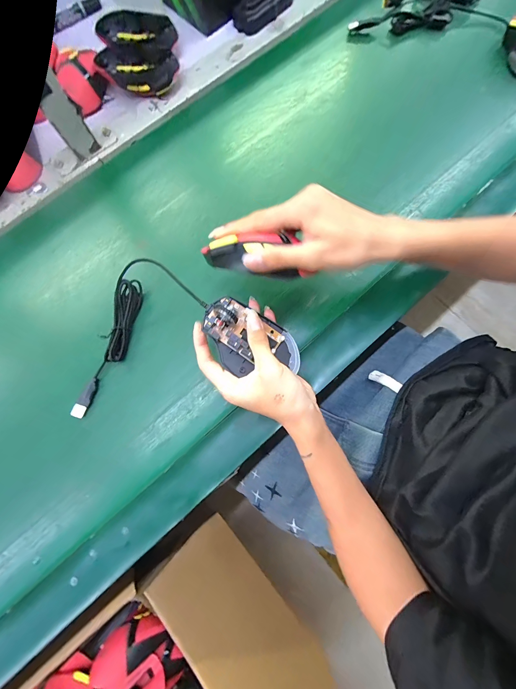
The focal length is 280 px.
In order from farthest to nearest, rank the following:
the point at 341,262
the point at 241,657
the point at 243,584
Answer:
1. the point at 243,584
2. the point at 241,657
3. the point at 341,262

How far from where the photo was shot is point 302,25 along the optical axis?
45.2 cm

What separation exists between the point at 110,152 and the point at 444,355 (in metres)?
0.552

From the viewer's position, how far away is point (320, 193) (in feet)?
0.813

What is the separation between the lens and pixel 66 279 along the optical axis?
367 millimetres

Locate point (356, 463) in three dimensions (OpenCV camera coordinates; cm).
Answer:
(11.7, 14.2, 32.8)

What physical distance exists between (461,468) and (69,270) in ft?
1.669

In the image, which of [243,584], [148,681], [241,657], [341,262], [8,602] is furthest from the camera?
[243,584]

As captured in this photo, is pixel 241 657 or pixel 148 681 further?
pixel 241 657

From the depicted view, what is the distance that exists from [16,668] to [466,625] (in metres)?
0.443

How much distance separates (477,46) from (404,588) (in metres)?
0.759

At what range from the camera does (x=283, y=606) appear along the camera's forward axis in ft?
1.654

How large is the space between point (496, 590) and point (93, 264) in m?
0.529

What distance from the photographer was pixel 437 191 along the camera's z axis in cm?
38.2

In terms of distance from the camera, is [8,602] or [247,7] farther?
[247,7]

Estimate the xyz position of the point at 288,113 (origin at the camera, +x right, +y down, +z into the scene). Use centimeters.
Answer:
(4.5, -34.8, 41.5)

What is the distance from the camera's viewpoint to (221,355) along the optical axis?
292mm

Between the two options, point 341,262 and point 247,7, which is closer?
point 341,262

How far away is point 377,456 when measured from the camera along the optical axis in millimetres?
318

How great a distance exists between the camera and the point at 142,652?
38.3 cm

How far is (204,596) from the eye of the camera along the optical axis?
0.450 meters

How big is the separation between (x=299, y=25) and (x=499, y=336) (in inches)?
46.03

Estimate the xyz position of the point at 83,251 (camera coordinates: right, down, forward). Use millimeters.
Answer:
(-237, -126, 374)
